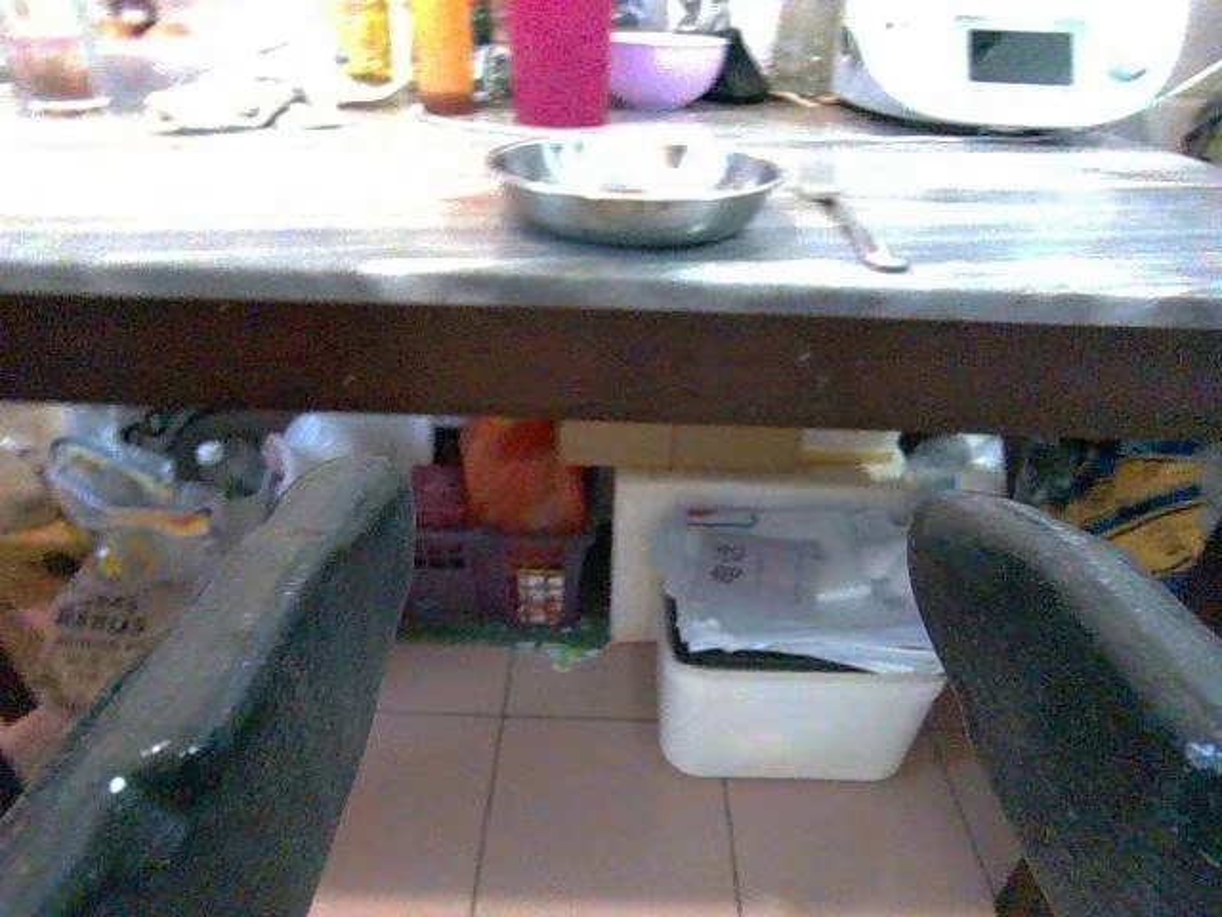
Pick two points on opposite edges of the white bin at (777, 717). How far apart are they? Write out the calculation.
True span ≈ 30.0 cm
Edges: (659, 696), (911, 742)
Span in pixels = √((911 - 659)² + (742 - 696)²) = 256 px
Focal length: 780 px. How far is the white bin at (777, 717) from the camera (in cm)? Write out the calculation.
Depth = focal length · true span / span in pixels = 780 · 30.0 / 256 = 91.4 cm
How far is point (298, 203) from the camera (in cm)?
44.5
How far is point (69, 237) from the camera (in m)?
0.379
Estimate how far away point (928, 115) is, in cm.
68.4
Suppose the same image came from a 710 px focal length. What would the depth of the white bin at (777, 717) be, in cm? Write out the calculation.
Depth = focal length · true span / span in pixels = 710 · 30.0 / 256 = 83.2 cm
